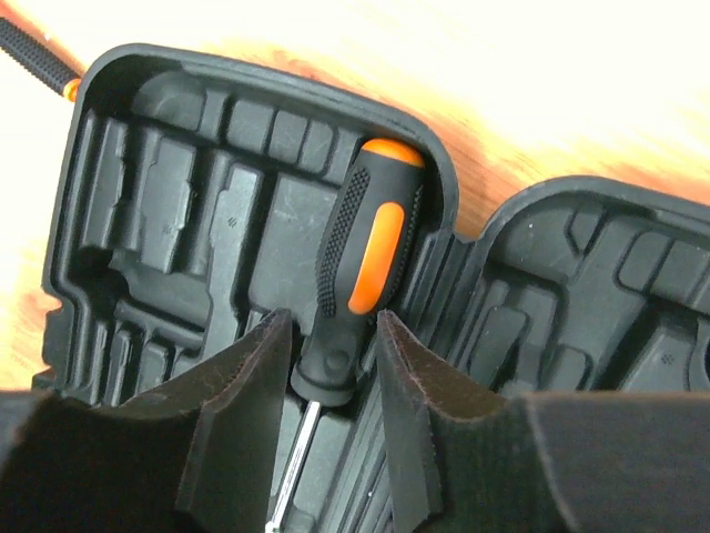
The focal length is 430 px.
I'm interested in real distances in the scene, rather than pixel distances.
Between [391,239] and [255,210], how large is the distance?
0.054 metres

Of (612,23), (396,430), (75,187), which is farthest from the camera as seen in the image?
(75,187)

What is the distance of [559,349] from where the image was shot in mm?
156

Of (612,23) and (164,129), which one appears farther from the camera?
(164,129)

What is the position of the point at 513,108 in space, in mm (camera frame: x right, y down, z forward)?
(58, -56, 154)

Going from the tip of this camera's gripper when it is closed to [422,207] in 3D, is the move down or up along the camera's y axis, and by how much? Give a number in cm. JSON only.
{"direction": "up", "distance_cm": 3.9}

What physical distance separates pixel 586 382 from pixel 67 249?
0.210 meters

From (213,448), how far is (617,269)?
5.47 inches

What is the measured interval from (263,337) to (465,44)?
0.123 m

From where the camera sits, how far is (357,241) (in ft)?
0.471

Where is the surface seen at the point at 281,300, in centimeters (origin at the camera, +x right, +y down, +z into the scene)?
(-2.8, 1.5, 17.3)

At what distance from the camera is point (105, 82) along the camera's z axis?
0.155 metres

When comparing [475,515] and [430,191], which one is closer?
[475,515]

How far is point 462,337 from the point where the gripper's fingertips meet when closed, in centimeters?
4.6

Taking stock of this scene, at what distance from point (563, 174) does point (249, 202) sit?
115 mm

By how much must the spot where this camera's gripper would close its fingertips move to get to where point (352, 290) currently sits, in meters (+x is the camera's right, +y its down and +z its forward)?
(0.007, -0.011, -0.003)

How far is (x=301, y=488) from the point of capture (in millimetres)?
183

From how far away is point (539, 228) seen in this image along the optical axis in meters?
0.145

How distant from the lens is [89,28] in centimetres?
18.5

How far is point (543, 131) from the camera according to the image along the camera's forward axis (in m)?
0.153

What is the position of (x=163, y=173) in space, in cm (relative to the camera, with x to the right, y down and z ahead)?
(-7.3, -3.5, 16.7)

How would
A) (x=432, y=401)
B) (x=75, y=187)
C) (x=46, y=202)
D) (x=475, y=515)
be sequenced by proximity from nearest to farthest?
(x=475, y=515) → (x=432, y=401) → (x=75, y=187) → (x=46, y=202)

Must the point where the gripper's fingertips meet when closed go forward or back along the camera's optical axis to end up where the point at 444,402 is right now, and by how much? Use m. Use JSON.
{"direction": "back", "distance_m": 0.077}

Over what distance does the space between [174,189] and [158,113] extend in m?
0.034

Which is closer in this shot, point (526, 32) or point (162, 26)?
point (526, 32)

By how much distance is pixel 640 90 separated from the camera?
14.4cm

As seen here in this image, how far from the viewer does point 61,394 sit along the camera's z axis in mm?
198
